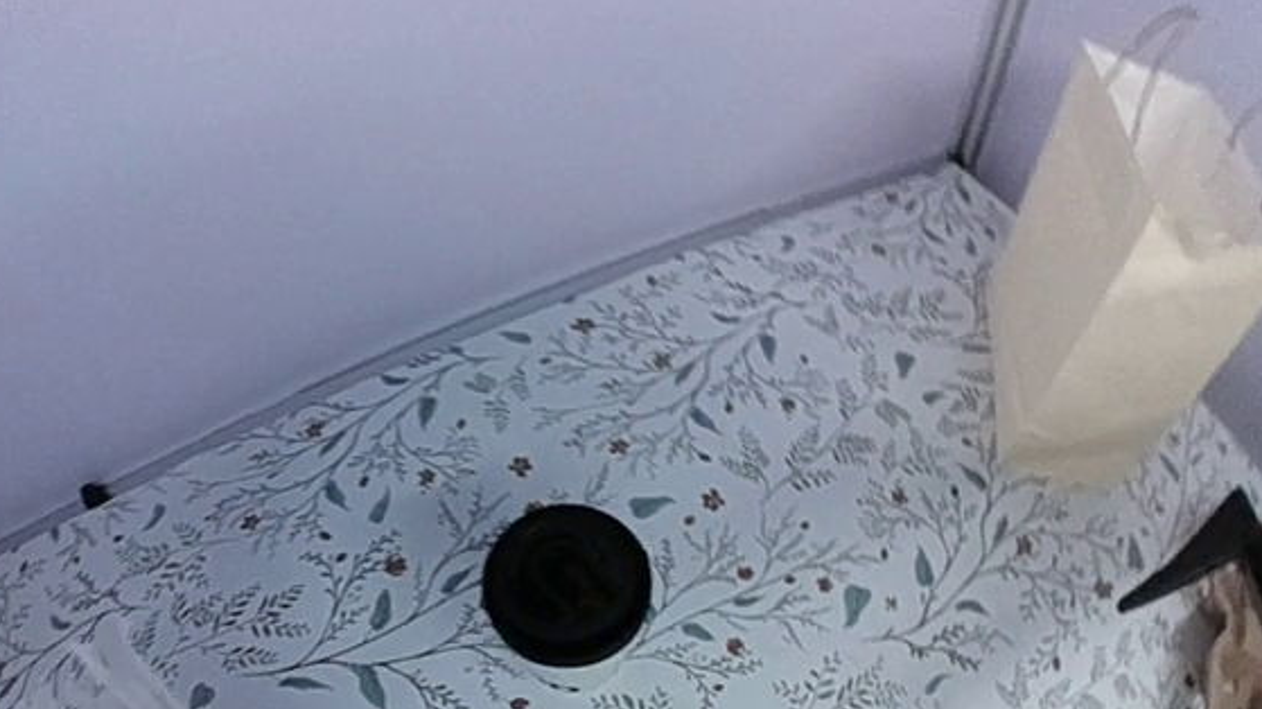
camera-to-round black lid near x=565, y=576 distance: 0.39 m.
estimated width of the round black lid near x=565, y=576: 0.08 m.
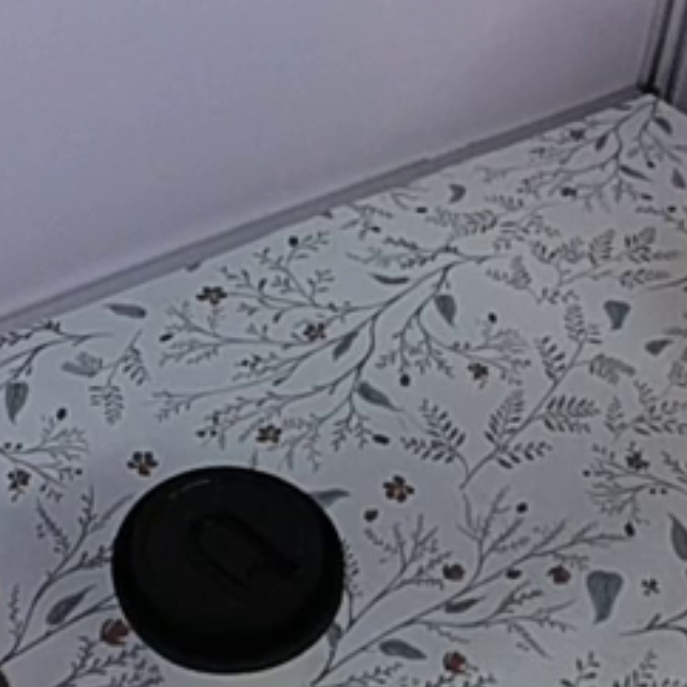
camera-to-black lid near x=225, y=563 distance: 0.34 m.
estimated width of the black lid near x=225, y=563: 0.08 m.
